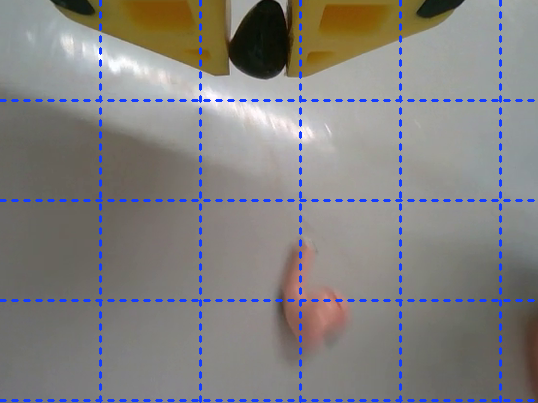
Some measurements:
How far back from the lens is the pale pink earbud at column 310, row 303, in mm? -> The camera is 117 mm from the pale pink earbud at column 310, row 303.
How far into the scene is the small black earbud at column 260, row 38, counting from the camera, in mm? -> Roughly 80 mm.
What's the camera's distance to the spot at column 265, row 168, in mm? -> Estimated at 132 mm.
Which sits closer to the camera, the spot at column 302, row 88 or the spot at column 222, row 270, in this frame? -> The spot at column 222, row 270 is closest.
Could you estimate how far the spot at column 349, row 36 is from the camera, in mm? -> About 70 mm from the camera.
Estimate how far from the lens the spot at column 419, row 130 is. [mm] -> The camera is 166 mm from the spot at column 419, row 130.
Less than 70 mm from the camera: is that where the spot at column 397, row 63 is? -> No.
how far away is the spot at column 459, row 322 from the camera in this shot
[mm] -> 153 mm.
